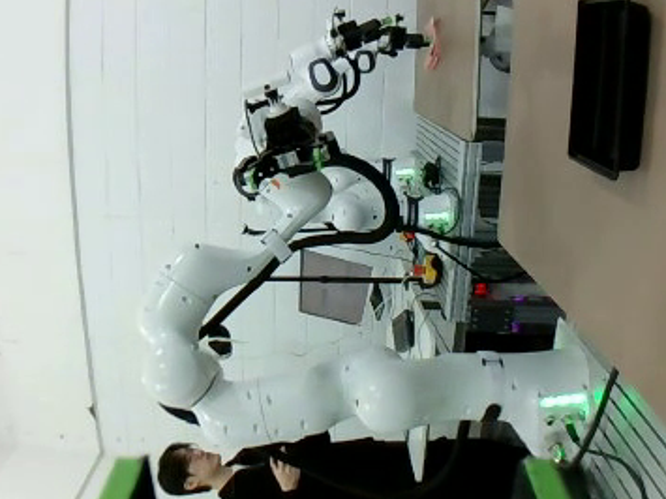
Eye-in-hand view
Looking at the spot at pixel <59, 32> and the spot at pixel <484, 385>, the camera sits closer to the spot at pixel <484, 385>.
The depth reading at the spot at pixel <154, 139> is 11.3 ft.
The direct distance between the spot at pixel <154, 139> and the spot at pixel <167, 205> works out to 1.2 ft.
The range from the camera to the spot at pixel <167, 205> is 11.6 ft.
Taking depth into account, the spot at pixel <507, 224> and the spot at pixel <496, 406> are 1.0 ft apart.
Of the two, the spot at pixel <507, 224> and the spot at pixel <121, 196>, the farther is the spot at pixel <121, 196>.
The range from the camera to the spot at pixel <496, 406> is 3.4 ft.
